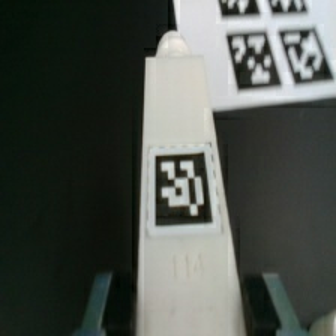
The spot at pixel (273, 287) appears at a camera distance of 0.08 m.
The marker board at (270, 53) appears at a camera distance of 0.26 m.
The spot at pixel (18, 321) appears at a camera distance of 0.16 m.
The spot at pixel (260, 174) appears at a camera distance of 0.21 m.
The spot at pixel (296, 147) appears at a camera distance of 0.22 m.
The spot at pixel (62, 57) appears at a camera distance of 0.23 m.
